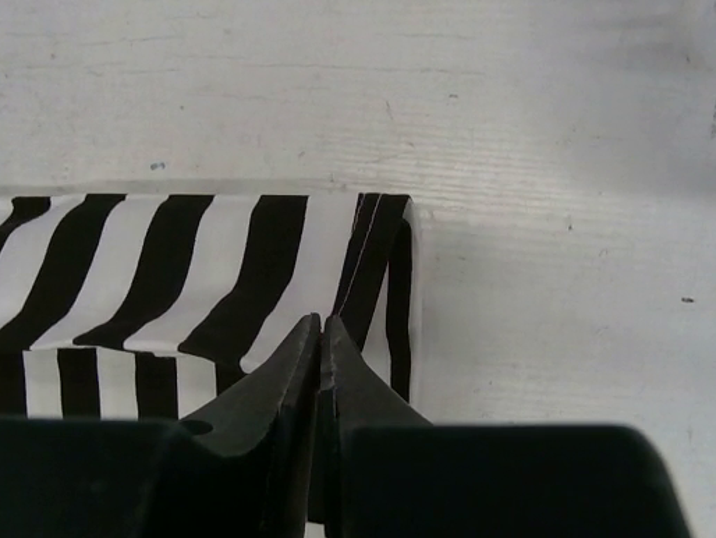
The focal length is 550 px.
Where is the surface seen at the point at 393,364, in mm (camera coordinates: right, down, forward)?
(14, 38, 220)

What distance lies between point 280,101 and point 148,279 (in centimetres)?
9.5

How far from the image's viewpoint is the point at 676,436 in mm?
212

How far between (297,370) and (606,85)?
17.6 cm

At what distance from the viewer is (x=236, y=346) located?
214mm

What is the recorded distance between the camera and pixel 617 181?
8.30 inches

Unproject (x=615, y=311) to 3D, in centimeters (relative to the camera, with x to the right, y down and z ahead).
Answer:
(10.0, 1.7, 21.3)

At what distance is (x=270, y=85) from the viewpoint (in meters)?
0.23

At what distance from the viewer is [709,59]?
0.20 metres

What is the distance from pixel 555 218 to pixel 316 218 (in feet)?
0.31

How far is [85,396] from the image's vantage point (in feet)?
0.80

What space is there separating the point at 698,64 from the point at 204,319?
8.42 inches

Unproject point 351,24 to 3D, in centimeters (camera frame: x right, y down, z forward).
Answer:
(-0.3, -10.0, 22.2)

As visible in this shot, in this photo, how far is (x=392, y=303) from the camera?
218 millimetres

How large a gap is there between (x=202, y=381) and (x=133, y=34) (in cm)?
15.5

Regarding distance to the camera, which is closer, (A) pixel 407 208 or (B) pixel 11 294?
(A) pixel 407 208

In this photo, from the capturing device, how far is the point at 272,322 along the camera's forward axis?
21.5 cm

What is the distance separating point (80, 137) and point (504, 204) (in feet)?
0.62

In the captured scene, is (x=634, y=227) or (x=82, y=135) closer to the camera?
(x=634, y=227)

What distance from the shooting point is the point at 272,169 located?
0.23 m

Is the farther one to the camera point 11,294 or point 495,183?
point 11,294
